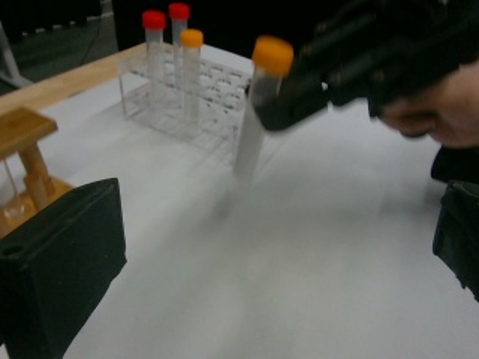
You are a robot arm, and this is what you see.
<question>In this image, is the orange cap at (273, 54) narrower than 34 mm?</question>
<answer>Yes</answer>
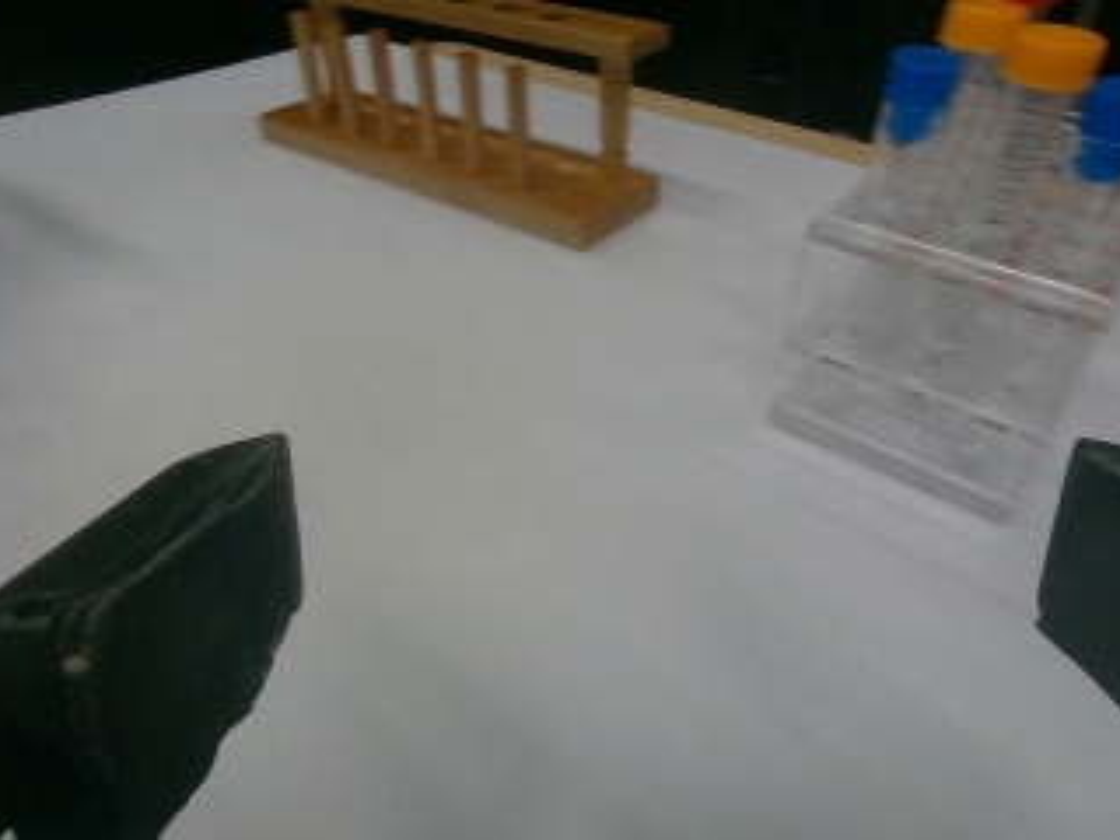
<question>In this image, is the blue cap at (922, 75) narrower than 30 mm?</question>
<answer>Yes</answer>
